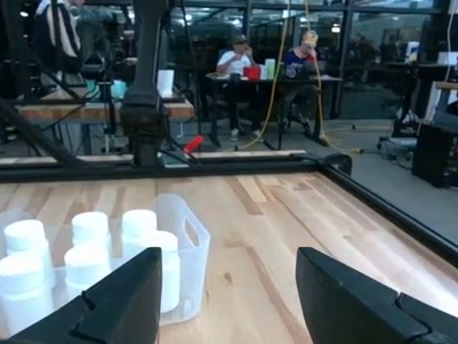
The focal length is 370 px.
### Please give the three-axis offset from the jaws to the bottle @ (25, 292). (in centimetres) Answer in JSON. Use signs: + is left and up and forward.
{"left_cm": 14.5, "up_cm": -10.5, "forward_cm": 14.6}

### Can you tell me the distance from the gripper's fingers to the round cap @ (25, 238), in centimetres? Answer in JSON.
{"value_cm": 23.7}

